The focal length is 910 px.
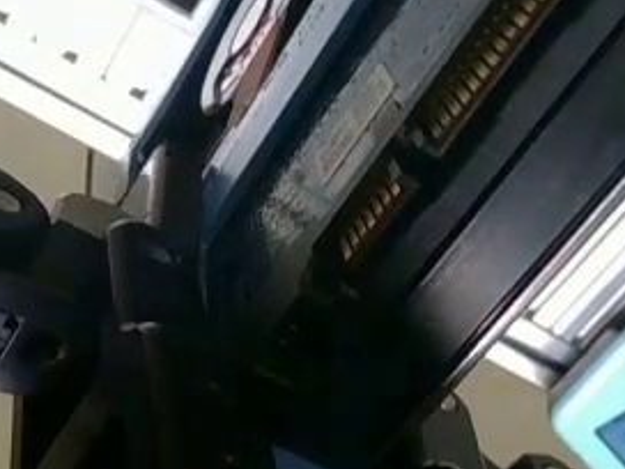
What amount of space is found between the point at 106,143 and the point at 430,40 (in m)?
0.405

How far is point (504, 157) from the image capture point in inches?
4.10

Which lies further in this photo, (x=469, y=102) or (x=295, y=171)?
(x=295, y=171)

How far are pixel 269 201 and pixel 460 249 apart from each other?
0.103 ft

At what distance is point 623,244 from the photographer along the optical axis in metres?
0.560

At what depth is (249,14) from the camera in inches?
6.99

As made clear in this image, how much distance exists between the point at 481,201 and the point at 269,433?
0.039 meters

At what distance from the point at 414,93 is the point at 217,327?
40 millimetres

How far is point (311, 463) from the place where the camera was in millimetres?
116

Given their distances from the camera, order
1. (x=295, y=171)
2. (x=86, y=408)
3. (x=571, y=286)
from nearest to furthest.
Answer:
1. (x=86, y=408)
2. (x=295, y=171)
3. (x=571, y=286)

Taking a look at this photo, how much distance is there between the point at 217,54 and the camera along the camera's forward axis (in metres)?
0.186

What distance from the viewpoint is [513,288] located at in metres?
0.106

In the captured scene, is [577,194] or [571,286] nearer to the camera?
[577,194]

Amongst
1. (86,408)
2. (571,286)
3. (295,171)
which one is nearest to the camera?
(86,408)

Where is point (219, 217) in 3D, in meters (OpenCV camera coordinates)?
(-0.014, -0.003, 0.136)

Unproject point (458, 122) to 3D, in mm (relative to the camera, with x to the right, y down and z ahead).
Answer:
(16, -12, 106)

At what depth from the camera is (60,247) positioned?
0.375 ft

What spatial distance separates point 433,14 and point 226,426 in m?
0.055

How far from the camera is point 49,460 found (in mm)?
100

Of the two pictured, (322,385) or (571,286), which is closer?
(322,385)

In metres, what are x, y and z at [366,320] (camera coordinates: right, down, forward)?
(0.006, 0.011, 0.112)

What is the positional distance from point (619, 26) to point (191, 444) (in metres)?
0.060

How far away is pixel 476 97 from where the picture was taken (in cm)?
10.5
